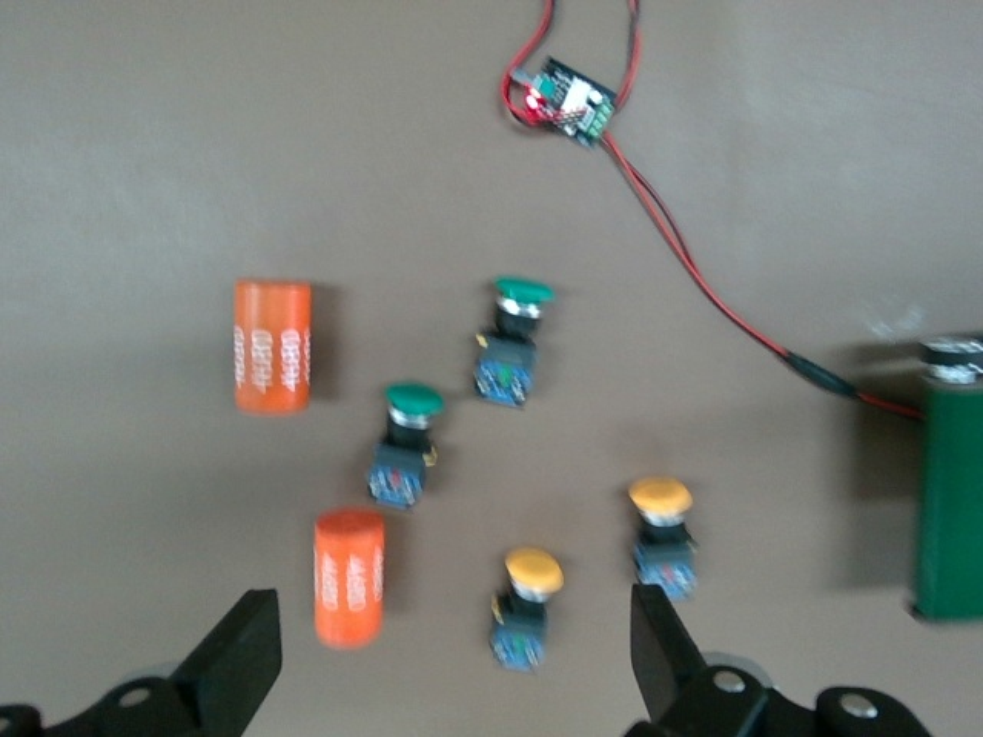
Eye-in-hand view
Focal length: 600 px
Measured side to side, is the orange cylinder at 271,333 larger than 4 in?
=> No
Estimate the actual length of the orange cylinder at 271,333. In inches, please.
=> 3.2
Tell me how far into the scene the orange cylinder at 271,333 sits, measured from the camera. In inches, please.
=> 14.2
